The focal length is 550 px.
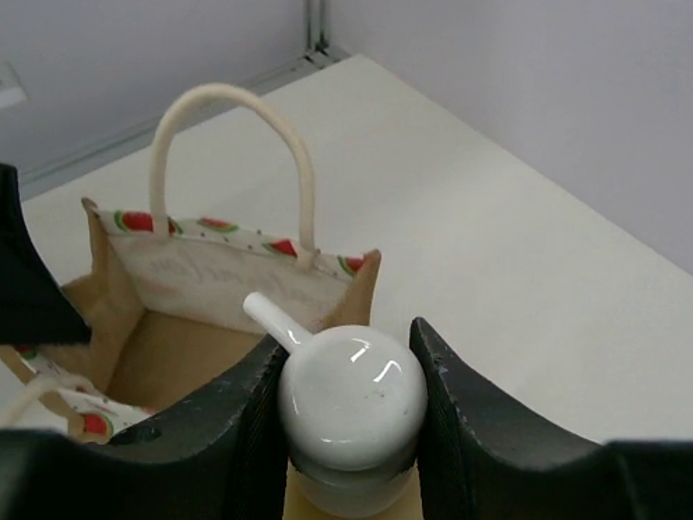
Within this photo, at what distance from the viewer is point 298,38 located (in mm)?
839

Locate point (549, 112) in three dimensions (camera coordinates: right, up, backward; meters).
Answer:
(0.232, 0.169, -0.613)

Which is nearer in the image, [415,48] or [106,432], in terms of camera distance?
[106,432]

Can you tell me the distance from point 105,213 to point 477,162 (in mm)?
446

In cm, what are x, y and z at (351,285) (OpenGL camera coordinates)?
(0.4, -1.7, -37.4)

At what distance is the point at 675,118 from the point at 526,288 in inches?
8.55

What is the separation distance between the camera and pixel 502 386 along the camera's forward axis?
49.1 cm

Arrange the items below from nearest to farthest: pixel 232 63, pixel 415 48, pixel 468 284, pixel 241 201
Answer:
1. pixel 468 284
2. pixel 241 201
3. pixel 415 48
4. pixel 232 63

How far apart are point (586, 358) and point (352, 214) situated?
11.15 inches

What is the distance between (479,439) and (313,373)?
46 mm

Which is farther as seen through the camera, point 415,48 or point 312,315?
point 415,48

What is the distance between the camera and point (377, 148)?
0.684 meters

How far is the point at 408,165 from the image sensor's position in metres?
0.668

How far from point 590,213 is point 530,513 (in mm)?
645

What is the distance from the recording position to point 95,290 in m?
0.374

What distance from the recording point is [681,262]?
0.579 metres

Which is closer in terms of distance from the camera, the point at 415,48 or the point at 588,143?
the point at 588,143

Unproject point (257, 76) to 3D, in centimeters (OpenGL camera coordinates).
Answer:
(-13.2, 27.6, -82.1)

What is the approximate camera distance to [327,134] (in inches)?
27.48

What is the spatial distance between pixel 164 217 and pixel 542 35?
0.437 metres

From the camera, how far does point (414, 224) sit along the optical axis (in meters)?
0.609

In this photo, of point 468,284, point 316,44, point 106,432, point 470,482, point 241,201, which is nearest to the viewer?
point 470,482

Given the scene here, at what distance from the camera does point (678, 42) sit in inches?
18.63
